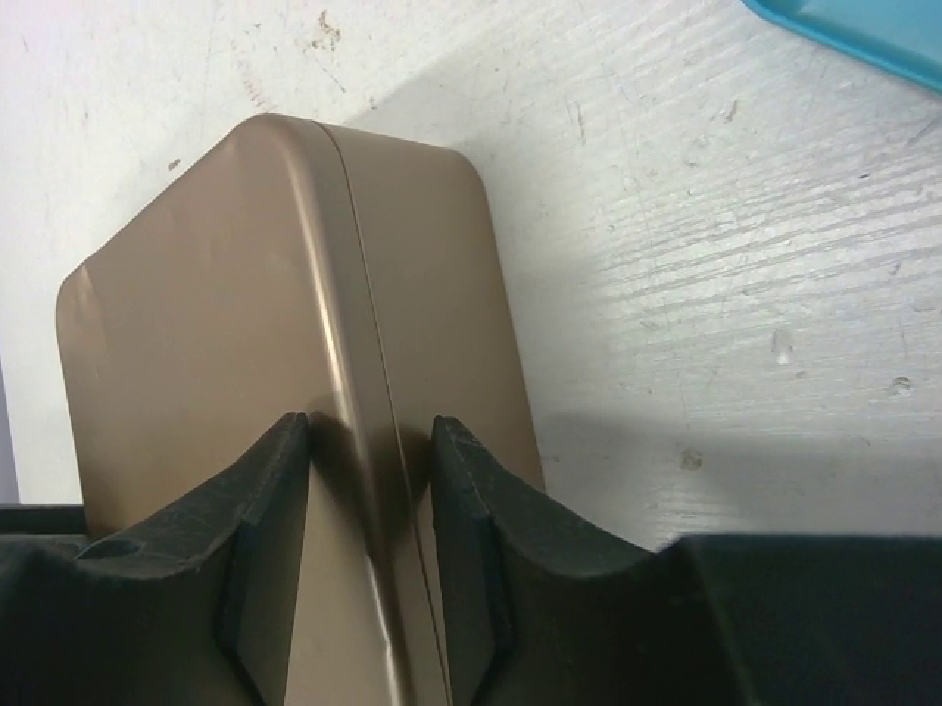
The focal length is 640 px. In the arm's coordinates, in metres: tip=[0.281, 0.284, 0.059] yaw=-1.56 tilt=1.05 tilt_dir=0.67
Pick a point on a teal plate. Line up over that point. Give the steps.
Teal plate: pixel (935, 40)
Spot straight below the gripper: (369, 429)
Gap right in the image ≈ 0.090 m
Gap up in the image ≈ 0.077 m
Image right, in the arm's axes = (cos(yaw), sin(yaw)) = (cos(-1.56), sin(-1.56)) = (0.011, -1.000)
Image up, in the arm's axes = (-sin(yaw), cos(yaw)) = (1.000, 0.011)
Move = gap right × image right + gap up × image up = 0.090 × (0.011, -1.000) + 0.077 × (1.000, 0.011) = (0.078, -0.089) m
Target = tip + move = (0.281, 0.284) + (0.078, -0.089) = (0.359, 0.195) m
Length of the move = √(0.078² + (-0.089)²) = 0.118 m
Lined up before the move (within 0.02 m)? 0.118 ≥ 0.02, so no
